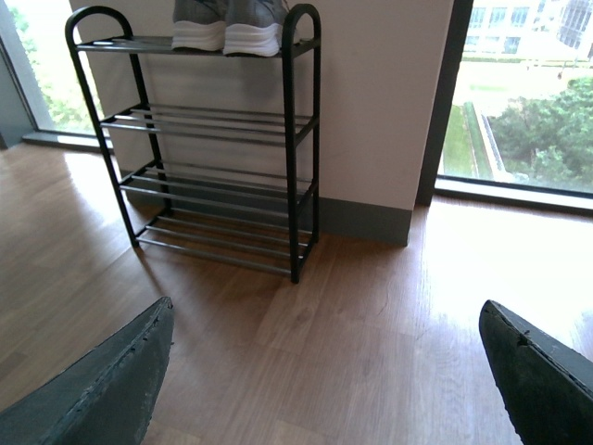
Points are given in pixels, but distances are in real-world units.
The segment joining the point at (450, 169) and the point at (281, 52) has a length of 0.996 meters.
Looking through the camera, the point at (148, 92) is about 1.032 meters away.
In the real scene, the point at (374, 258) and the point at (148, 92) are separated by 0.777 meters, point to point.
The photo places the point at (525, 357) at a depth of 0.081 meters.
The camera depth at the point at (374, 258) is 0.977 meters.
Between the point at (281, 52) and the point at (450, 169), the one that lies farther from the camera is the point at (450, 169).
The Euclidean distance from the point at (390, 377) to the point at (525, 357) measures 0.657 meters.
